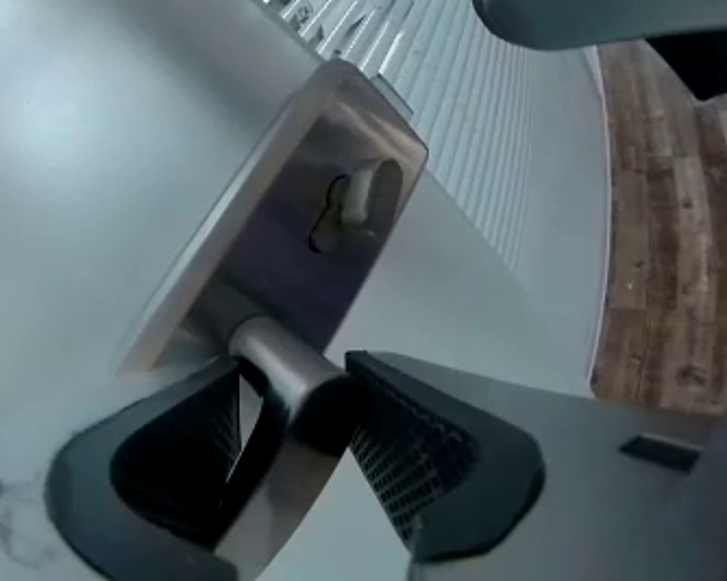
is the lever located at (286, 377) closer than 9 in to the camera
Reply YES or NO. YES
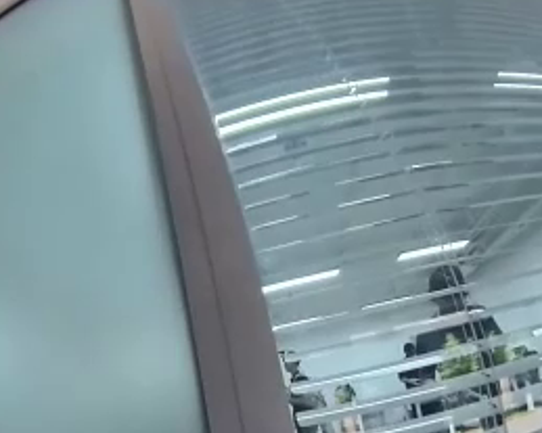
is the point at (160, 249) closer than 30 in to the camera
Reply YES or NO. YES
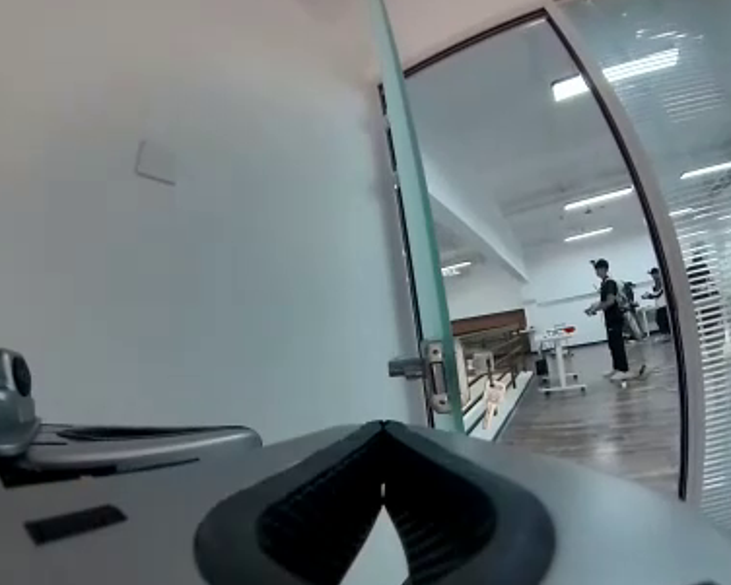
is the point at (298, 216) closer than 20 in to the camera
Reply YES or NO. NO
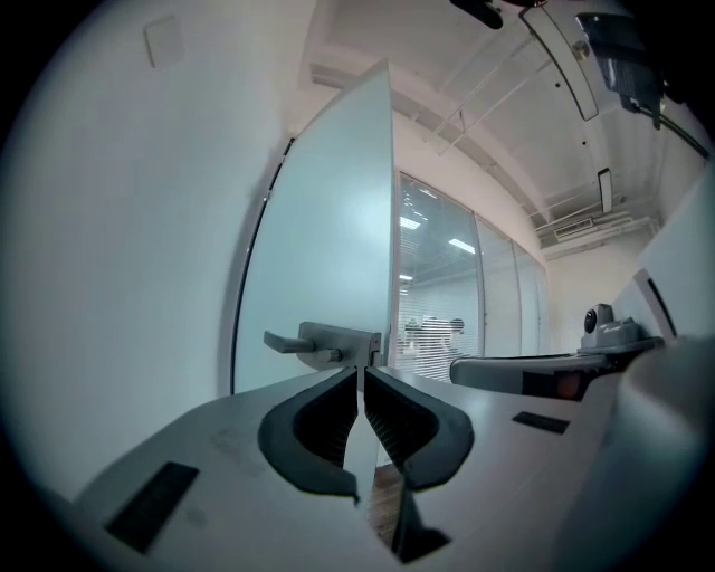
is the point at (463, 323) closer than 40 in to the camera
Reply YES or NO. NO
